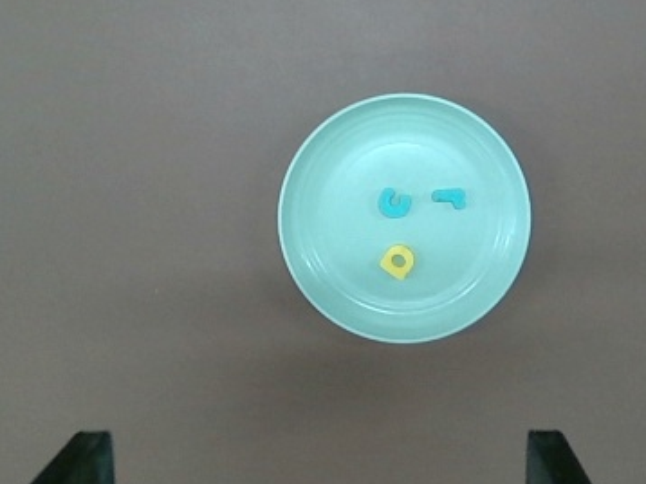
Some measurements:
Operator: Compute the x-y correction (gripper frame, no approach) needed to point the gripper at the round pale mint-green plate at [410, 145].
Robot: 4.5 centimeters right, 5.6 centimeters up
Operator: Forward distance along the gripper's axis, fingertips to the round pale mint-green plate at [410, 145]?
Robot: 40.5 centimeters
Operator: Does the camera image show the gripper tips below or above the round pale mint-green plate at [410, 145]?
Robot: below
